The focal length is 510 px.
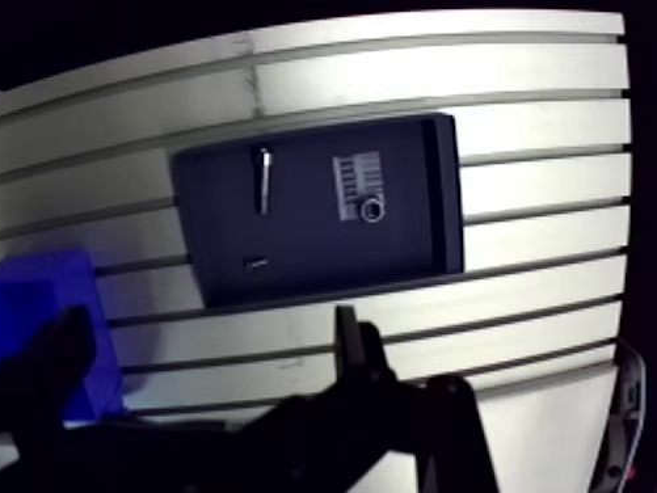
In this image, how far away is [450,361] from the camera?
1.484ft

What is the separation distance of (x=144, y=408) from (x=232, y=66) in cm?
32.6

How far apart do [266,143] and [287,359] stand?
0.191 meters

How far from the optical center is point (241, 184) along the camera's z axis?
0.383 meters

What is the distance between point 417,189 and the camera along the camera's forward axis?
392 millimetres

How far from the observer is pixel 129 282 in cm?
40.8

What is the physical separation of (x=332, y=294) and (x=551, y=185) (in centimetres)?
21.2

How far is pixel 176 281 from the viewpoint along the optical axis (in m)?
0.411

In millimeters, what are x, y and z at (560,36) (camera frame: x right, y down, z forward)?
(200, -180, 369)

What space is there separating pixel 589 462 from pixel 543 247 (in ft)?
0.950

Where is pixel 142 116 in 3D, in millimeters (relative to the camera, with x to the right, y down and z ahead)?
(-145, -103, 366)

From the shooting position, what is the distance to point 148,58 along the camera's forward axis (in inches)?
13.84

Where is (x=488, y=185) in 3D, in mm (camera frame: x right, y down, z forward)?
(133, -51, 401)

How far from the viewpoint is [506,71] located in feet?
1.218

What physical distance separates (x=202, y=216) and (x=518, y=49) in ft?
0.948

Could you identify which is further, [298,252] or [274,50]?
[298,252]

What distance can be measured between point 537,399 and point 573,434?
0.084 m

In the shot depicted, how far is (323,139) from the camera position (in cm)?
37.6

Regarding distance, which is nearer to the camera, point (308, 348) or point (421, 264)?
point (421, 264)

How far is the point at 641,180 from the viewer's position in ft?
4.543

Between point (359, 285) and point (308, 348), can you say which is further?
point (308, 348)
